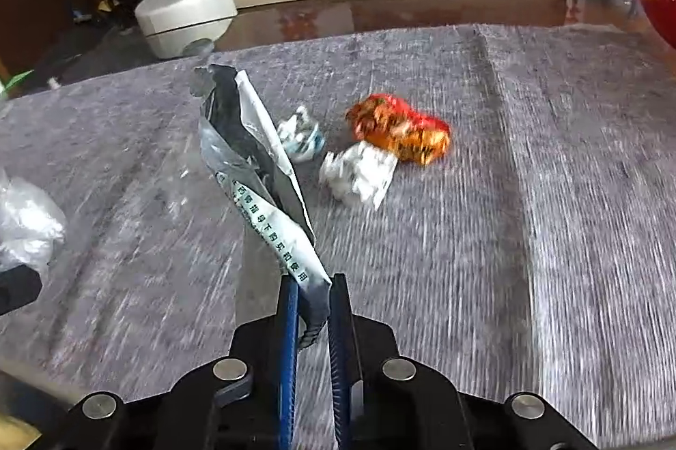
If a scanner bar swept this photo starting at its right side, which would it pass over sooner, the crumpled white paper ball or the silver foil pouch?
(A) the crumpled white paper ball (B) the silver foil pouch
A
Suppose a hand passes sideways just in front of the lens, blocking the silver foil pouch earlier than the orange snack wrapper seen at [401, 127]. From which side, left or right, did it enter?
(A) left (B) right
A
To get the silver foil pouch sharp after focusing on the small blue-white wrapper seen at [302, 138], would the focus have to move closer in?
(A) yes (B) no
A
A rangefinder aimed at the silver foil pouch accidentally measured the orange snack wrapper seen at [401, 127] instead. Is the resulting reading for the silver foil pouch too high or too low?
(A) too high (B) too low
A
